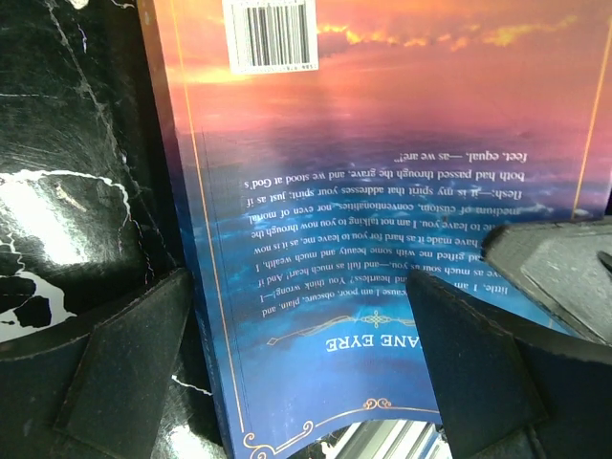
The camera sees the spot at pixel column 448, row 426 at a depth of 4.5 inches.
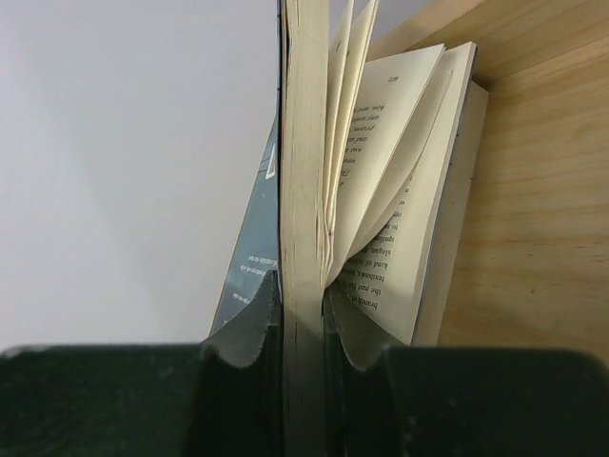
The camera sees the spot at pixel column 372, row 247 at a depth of 6.1 inches.
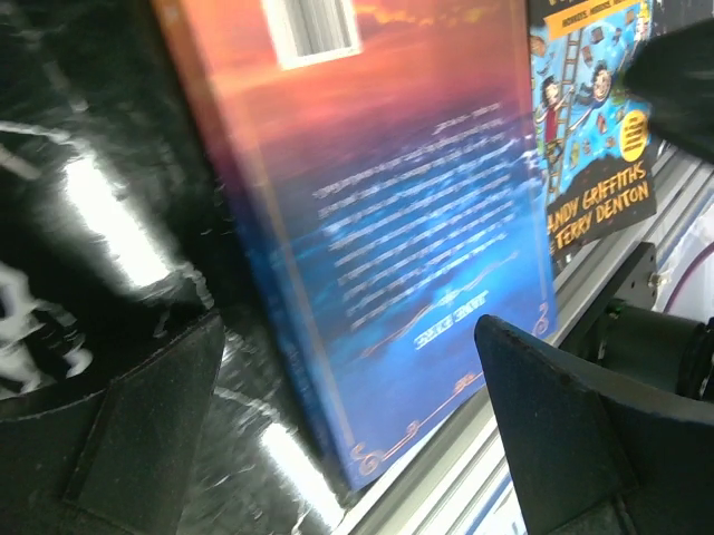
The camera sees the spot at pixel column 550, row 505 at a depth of 3.8 inches.
